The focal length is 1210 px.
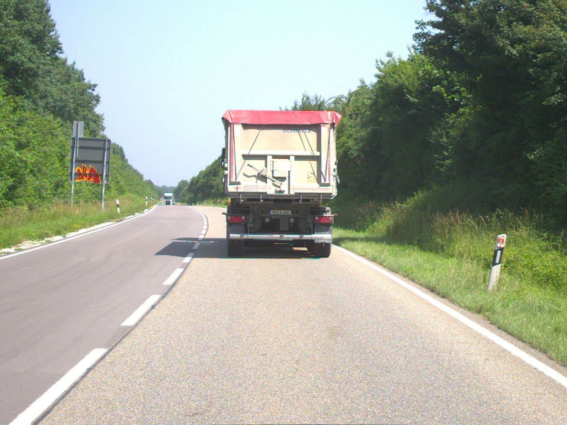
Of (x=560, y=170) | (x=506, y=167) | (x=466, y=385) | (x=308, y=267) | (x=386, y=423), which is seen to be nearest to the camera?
(x=386, y=423)

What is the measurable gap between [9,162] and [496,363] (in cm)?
4043

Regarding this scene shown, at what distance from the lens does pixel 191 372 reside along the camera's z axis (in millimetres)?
10291

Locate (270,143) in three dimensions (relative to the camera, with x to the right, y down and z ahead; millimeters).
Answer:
(-278, -1507, 26931)

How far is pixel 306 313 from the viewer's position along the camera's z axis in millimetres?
15233

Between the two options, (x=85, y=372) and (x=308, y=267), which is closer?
(x=85, y=372)

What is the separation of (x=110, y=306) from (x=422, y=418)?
831cm

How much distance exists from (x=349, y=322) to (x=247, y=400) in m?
5.48

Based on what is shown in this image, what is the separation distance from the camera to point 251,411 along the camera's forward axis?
8.52m

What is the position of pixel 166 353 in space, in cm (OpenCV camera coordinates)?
(-110, 133, 1145)

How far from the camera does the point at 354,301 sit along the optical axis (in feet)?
55.8

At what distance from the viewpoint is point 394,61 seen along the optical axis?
169 feet

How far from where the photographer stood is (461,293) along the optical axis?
1751 centimetres

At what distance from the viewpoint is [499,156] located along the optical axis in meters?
37.6

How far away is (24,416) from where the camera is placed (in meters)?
8.19

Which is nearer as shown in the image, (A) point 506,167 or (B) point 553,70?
(B) point 553,70

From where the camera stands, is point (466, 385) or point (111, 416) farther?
point (466, 385)

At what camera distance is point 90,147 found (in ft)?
227

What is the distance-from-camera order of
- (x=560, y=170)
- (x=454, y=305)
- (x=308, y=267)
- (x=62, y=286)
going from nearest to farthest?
(x=454, y=305) → (x=62, y=286) → (x=308, y=267) → (x=560, y=170)

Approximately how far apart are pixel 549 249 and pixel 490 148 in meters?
13.9

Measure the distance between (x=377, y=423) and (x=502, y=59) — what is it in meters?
25.5

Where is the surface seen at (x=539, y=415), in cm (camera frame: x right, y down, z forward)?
(178, 140, 840)

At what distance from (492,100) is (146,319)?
23309 millimetres
